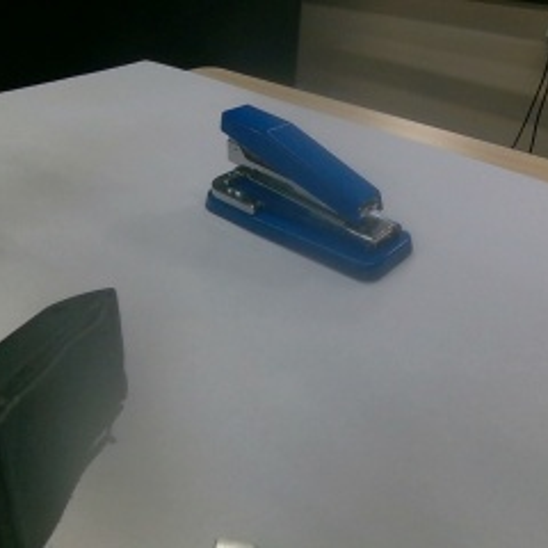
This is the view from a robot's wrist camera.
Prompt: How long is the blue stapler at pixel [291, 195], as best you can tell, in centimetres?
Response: 12.5 centimeters

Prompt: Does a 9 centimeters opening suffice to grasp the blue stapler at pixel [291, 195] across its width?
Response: yes

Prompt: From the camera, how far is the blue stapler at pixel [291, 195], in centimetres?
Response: 29.5 centimeters

